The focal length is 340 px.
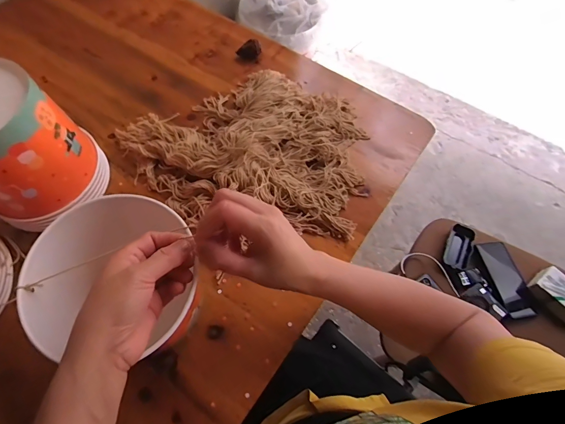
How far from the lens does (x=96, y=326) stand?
0.773ft

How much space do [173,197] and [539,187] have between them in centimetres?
145.9

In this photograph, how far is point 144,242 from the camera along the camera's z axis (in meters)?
0.306

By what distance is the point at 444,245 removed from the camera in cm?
79.2

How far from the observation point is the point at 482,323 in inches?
15.11

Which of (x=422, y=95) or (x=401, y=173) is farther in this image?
(x=422, y=95)

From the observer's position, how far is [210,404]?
382mm

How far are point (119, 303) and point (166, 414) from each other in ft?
0.669

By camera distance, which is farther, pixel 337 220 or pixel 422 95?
pixel 422 95

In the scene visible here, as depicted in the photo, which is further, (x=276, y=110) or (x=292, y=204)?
(x=276, y=110)

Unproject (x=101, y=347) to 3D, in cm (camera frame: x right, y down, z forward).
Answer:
(-12.9, 9.7, 23.4)

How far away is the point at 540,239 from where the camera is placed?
1263mm

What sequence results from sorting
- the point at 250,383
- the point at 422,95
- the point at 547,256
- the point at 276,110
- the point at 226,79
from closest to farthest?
the point at 250,383
the point at 276,110
the point at 226,79
the point at 547,256
the point at 422,95

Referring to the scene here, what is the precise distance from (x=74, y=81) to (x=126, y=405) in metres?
0.532

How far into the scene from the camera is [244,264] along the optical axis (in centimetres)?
29.6

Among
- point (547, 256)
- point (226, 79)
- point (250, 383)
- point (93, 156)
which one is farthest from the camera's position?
point (547, 256)

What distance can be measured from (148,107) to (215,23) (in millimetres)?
236

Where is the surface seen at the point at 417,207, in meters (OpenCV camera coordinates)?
(0.508, -0.018, 1.306)

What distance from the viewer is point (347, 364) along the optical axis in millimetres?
605

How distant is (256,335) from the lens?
1.370ft

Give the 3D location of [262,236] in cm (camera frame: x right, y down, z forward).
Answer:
(-1.8, 2.0, 28.6)

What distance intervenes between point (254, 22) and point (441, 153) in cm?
87.7

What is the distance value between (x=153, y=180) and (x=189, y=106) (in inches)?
6.16
